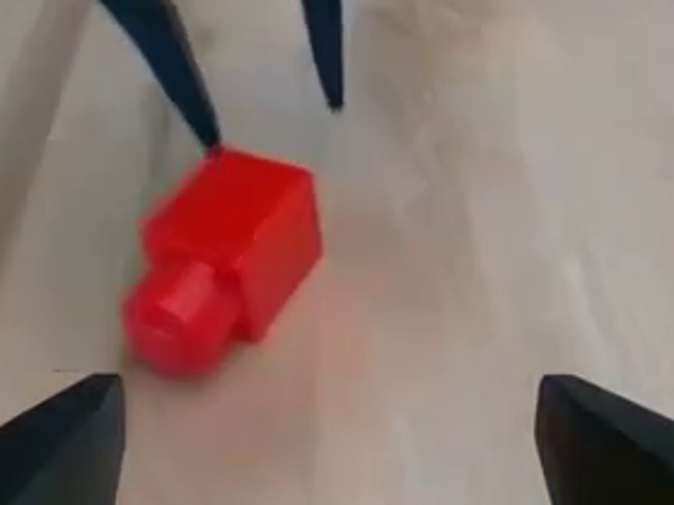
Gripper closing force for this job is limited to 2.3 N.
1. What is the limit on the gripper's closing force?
2.3 N
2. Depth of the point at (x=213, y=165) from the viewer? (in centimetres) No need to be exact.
roughly 21 cm
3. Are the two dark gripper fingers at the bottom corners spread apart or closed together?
They are spread apart.
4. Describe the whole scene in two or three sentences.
A bright red, boxy object with a rounded knob at one end rests on a pale, slightly mottled surface. Two dark, pointed tips reach in from the top, one of them at or very near the red object. Dark gripper fingers show at the lower left and lower right corners.
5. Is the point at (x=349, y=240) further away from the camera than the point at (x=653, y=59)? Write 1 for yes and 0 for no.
0
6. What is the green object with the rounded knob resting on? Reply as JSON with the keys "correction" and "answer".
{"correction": "The object with the rounded knob is red, not green.", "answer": "a pale, light-coloured surface"}
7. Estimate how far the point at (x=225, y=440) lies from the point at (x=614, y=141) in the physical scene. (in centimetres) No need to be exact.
roughly 15 cm
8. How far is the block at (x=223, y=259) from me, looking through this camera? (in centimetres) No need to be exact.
roughly 19 cm
